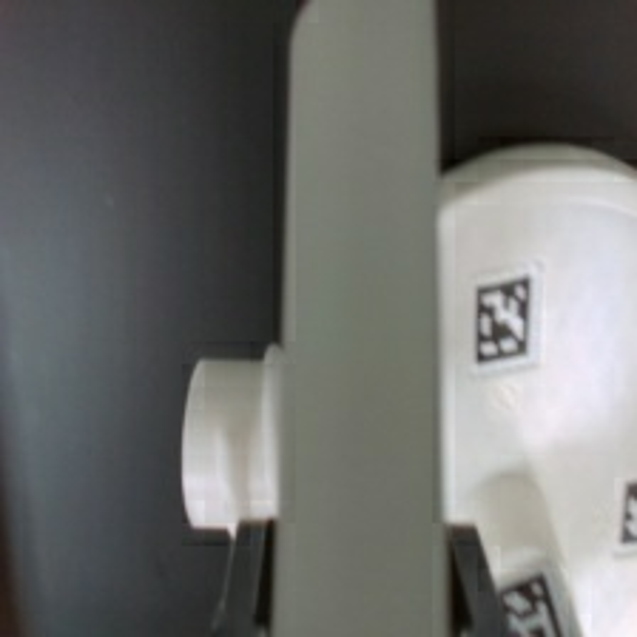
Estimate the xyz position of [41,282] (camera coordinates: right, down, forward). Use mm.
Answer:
(-115, -7, 184)

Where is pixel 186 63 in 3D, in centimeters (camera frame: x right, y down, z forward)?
(-4.9, -5.0, 16.0)

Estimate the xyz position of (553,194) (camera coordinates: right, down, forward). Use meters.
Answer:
(0.081, -0.024, 0.159)

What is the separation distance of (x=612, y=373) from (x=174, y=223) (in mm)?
177

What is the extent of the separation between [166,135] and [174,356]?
53 mm

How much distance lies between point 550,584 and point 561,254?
0.069 meters

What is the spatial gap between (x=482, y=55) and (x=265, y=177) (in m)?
0.080

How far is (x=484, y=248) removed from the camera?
169 mm

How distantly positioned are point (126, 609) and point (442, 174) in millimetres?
193

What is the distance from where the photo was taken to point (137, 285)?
183mm

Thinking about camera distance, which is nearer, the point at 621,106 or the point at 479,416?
the point at 621,106

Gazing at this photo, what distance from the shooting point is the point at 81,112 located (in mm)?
166

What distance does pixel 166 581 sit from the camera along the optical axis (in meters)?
0.222

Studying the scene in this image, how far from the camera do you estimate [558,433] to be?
7.41 inches

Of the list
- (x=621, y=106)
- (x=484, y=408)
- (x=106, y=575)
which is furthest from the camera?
(x=106, y=575)

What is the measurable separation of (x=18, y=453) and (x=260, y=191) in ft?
0.447

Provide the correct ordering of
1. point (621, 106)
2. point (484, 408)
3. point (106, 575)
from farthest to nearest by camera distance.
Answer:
1. point (106, 575)
2. point (484, 408)
3. point (621, 106)

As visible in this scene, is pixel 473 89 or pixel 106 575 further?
pixel 106 575

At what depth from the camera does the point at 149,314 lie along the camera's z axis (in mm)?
186

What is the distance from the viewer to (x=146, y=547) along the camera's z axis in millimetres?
217

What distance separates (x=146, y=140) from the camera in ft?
0.550

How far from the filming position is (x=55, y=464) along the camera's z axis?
0.207m

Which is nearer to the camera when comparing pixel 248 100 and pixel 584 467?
pixel 248 100
